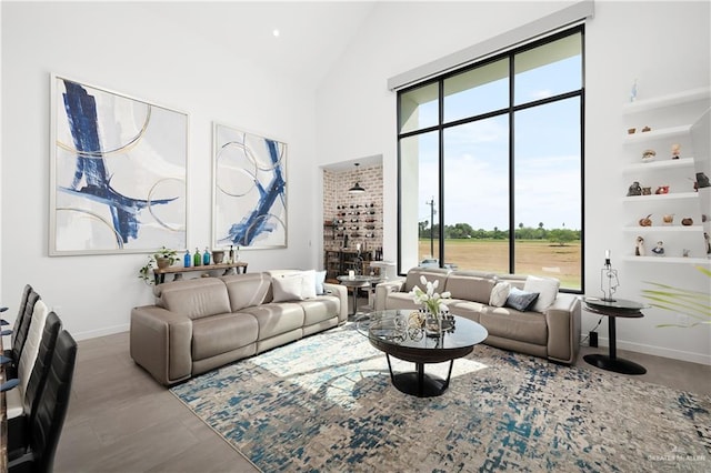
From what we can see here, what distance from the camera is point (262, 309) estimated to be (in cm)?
378

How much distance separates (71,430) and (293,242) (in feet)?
15.5

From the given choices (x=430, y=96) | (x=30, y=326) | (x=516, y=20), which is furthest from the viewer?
(x=430, y=96)

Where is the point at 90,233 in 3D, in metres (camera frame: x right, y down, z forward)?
(-3.32, -0.03, 4.09)

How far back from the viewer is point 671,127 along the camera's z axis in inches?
139

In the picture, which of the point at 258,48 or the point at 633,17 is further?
the point at 258,48

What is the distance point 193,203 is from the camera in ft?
16.8

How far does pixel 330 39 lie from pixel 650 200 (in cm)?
576

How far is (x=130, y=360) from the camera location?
11.1 ft

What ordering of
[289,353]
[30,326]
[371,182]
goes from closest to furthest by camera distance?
[30,326] → [289,353] → [371,182]

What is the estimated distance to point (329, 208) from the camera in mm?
7609

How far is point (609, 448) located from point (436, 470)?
115cm

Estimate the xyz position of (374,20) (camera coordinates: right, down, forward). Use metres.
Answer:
(0.37, -4.12, 6.22)

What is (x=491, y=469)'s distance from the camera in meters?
1.87

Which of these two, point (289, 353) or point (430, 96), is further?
point (430, 96)

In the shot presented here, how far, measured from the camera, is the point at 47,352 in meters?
1.39

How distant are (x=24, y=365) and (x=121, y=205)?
3046 mm

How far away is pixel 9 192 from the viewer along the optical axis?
11.7 ft

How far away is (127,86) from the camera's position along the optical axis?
174 inches

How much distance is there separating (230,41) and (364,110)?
2.59 meters

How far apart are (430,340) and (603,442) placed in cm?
123

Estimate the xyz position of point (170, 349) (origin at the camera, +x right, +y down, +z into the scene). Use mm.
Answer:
(-1584, 966, 2791)
